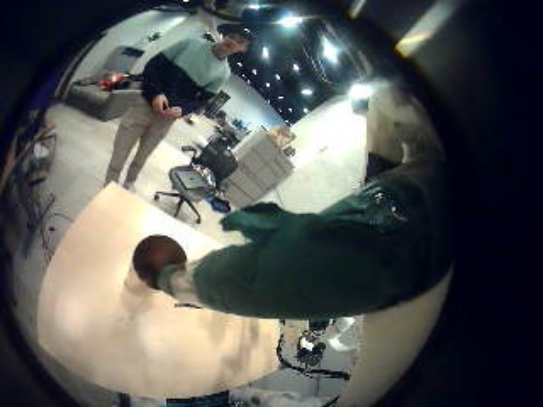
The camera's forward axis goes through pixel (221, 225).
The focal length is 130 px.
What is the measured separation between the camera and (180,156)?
216.5 centimetres

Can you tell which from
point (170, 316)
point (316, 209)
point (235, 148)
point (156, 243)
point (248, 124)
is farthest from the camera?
point (248, 124)

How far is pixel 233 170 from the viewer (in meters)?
1.25

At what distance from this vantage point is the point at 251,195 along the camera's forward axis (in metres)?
2.41

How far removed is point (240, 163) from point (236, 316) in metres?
2.04

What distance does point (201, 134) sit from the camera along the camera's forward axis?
363.1cm

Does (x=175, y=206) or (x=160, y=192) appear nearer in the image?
(x=160, y=192)

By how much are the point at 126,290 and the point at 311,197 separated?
6.411ft

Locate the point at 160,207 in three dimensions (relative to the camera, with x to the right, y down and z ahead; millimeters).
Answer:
(-742, -209, 1377)

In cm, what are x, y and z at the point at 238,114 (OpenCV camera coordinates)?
(73.5, -573.4, 516.8)

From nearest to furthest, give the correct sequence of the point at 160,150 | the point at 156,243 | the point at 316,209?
the point at 156,243 < the point at 316,209 < the point at 160,150

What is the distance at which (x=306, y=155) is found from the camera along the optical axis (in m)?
1.74

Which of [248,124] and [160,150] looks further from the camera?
[248,124]

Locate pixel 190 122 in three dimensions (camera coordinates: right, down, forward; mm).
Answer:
(-1192, -3702, 3689)

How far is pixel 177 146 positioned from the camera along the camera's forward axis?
2272mm

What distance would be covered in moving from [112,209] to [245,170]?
2013 mm

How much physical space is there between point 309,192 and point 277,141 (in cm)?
94.6

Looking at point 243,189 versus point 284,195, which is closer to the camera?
point 284,195

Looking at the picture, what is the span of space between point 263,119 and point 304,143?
5364 mm

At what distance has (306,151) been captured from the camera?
1.76 metres

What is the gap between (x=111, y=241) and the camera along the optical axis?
0.35 m

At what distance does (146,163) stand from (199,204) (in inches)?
38.53

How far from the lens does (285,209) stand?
1.76 metres
